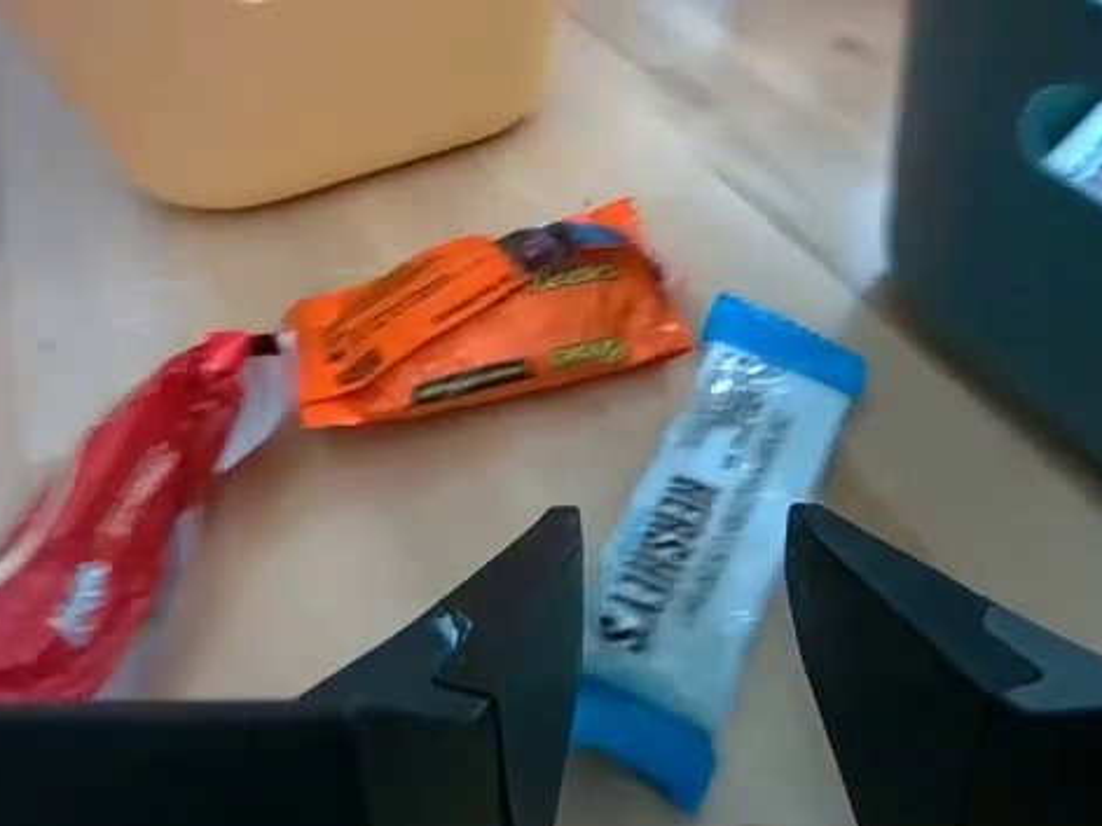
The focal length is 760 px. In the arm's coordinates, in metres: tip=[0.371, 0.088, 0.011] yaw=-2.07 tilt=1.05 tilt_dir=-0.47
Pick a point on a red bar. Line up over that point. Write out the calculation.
Red bar: pixel (87, 539)
Where the gripper would land: (705, 571)
Offset right in the image ≈ -0.094 m
Offset up in the image ≈ 0.002 m
Image right, in the arm's axes = (cos(yaw), sin(yaw)) = (cos(-2.07), sin(-2.07)) = (-0.479, -0.878)
Image up, in the arm's axes = (-sin(yaw), cos(yaw)) = (0.878, -0.479)
Move = offset right × image right + offset up × image up = -0.094 × (-0.479, -0.878) + 0.002 × (0.878, -0.479) = (0.047, 0.082) m
New position = tip + move = (0.371, 0.088) + (0.047, 0.082) = (0.418, 0.170) m
Length of the move = √(0.047² + 0.082²) = 0.095 m
Lined up already (within 0.02 m)? 0.095 ≥ 0.02, so no
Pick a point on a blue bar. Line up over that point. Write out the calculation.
Blue bar: pixel (637, 707)
Where the gripper would land: (705, 571)
Offset right in the image ≈ -0.011 m
Offset up in the image ≈ -0.018 m
Image right, in the arm's axes = (cos(yaw), sin(yaw)) = (cos(-2.07), sin(-2.07)) = (-0.479, -0.878)
Image up, in the arm's axes = (-sin(yaw), cos(yaw)) = (0.878, -0.479)
Move = offset right × image right + offset up × image up = -0.011 × (-0.479, -0.878) + (-0.018) × (0.878, -0.479) = (-0.011, 0.018) m
New position = tip + move = (0.371, 0.088) + (-0.011, 0.018) = (0.360, 0.106) m
Length of the move = √((-0.011)² + 0.018²) = 0.021 m
Lined up already (within 0.02 m)? 0.021 ≥ 0.02, so no
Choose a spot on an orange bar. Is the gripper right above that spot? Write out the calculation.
Orange bar: pixel (473, 310)
Where the gripper would land: (705, 571)
Offset right in the image ≈ -0.042 m
Offset up in the image ≈ 0.054 m
Image right, in the arm's axes = (cos(yaw), sin(yaw)) = (cos(-2.07), sin(-2.07)) = (-0.479, -0.878)
Image up, in the arm's axes = (-sin(yaw), cos(yaw)) = (0.878, -0.479)
Move = offset right × image right + offset up × image up = -0.042 × (-0.479, -0.878) + 0.054 × (0.878, -0.479) = (0.068, 0.011) m
New position = tip + move = (0.371, 0.088) + (0.068, 0.011) = (0.439, 0.099) m
Length of the move = √(0.068² + 0.011²) = 0.069 m
Lined up (within 0.02 m)? 0.069 ≥ 0.02, so no
